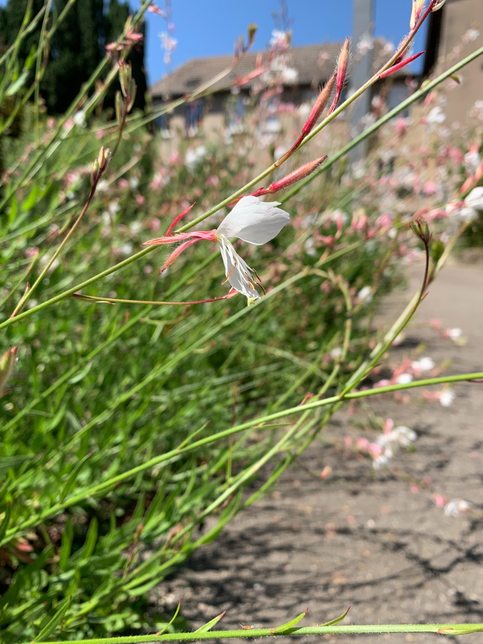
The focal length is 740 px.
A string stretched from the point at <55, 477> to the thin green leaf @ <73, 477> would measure 9.5cm.
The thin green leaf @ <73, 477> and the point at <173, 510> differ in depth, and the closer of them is the thin green leaf @ <73, 477>.
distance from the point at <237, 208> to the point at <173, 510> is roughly 36.7cm
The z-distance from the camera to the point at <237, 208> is 31.9cm.
